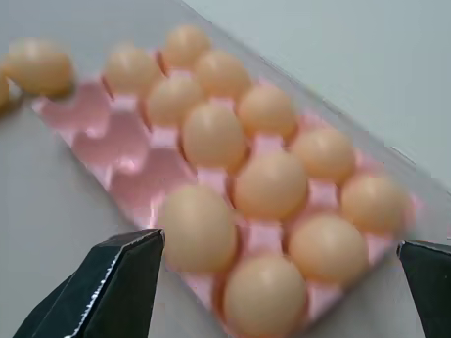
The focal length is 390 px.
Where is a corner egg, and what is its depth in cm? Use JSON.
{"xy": [29, 63], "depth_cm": 28.1}
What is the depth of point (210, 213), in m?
0.195
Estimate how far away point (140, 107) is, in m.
0.263
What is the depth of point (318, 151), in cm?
23.2
